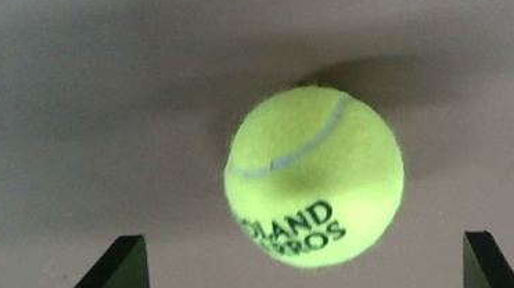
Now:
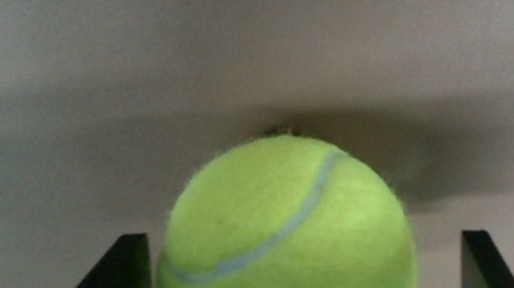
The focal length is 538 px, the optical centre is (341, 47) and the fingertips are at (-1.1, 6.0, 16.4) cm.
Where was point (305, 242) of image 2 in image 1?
[329, 149]
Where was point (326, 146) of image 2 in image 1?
[340, 92]
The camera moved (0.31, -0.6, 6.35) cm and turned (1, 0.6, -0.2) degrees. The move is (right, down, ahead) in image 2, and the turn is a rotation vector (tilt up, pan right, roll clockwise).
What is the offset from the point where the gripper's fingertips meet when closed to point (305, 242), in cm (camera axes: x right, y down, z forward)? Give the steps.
In image 1: (329, 149)
Lens distortion: small
Corrected for the turn = (329, 149) rotated by (-1, -0.6, 0.2) degrees = (323, 159)
Parallax in y = 159 − 242 = -83 px
Pixels from centre = 159 − 47 = 112 px
Depth = (focal length × move down − pixels from centre × move ahead) ÷ parallax = (538 × (-0.6) − 112 × 6.35) ÷ (-83) = (-322.8 − 711.2) ÷ (-83) = -1034 ÷ (-83) = 12.5 cm
Right of the camera = (x − centre x) × depth ÷ focal length = (305 − 341) × 12.5 ÷ 538 = -0.8 cm
Down from the camera = (y − centre y) × depth ÷ focal length = (242 − 47) × 12.5 ÷ 538 = 4.5 cm
From the fingertips = (right, down, depth) − fingertips = (-0.8, 4.5, 12.5) − (-1.1, 6.0, 16.4) = (0.3, -1.5, -3.9) cm
Between the fingers? no
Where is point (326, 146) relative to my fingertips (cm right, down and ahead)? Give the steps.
In image 1: (340, 92)
Lens distortion: small
Corrected for the turn = (340, 92) rotated by (-1, -0.6, 0.2) degrees = (334, 101)
Parallax in y = 101 − 146 = -45 px
Pixels from centre = 101 − 47 = 54 px
Depth = (focal length × move down − pixels from centre × move ahead) ÷ parallax = (538 × (-0.6) − 54 × 6.35) ÷ (-45) = (-322.8 − 342.9) ÷ (-45) = -665.7 ÷ (-45) = 14.8 cm
Right of the camera = (x − centre x) × depth ÷ focal length = (326 − 341) × 14.8 ÷ 538 = -0.4 cm
Down from the camera = (y − centre y) × depth ÷ focal length = (146 − 47) × 14.8 ÷ 538 = 2.7 cm
From the fingertips = (right, down, depth) − fingertips = (-0.4, 2.7, 14.8) − (-1.1, 6.0, 16.4) = (0.7, -3.3, -1.6) cm
Between the fingers? no
